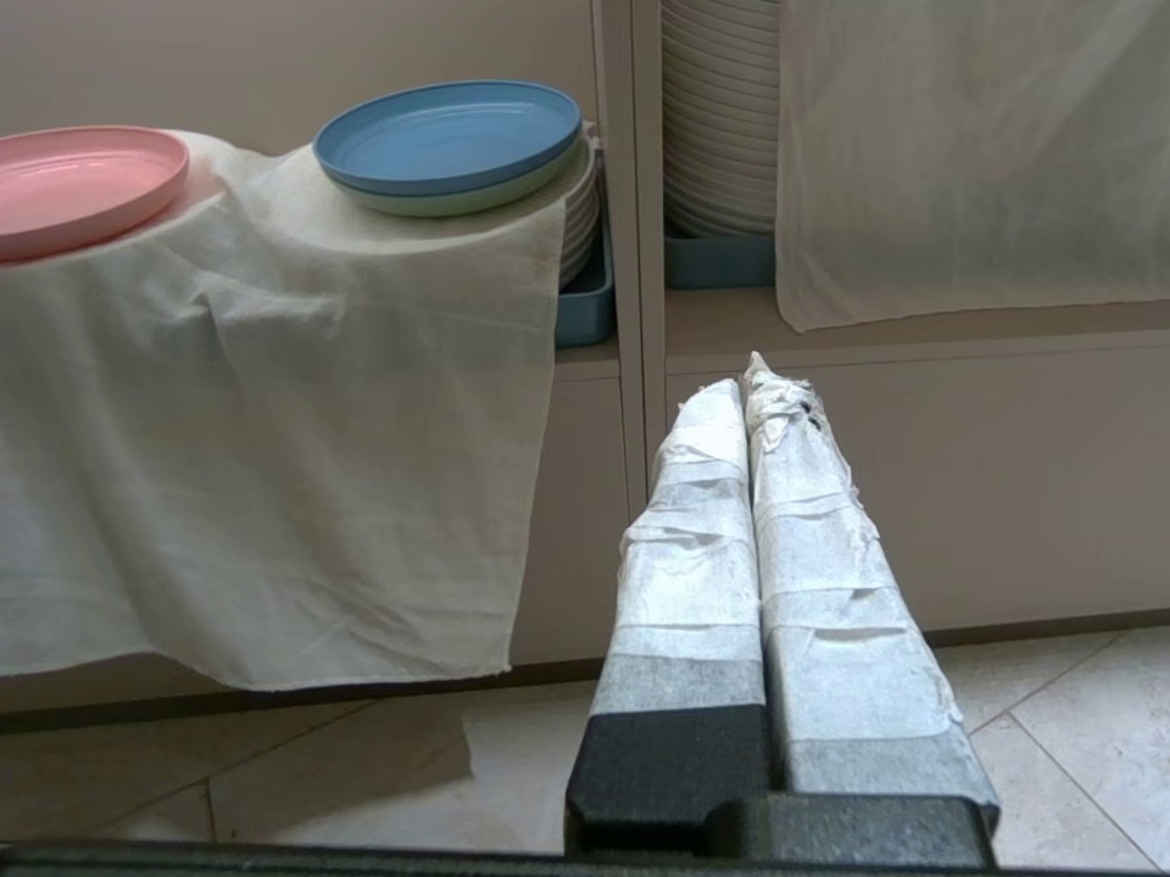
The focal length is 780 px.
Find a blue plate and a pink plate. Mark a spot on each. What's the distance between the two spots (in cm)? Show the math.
Blue plate: at (449, 135), depth ≈ 60.6 cm
Pink plate: at (34, 188), depth ≈ 56.2 cm
Gap in the image plane ≈ 29.6 cm
Depth gap = 60.6 - 56.2 = 4.4 cm
Distance = √(gap in the image plane² + depth gap²) = √(29.6² + 4.4²) = 29.9 cm
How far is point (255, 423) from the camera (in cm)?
52.4
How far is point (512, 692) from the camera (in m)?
0.791
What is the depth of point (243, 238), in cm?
52.7
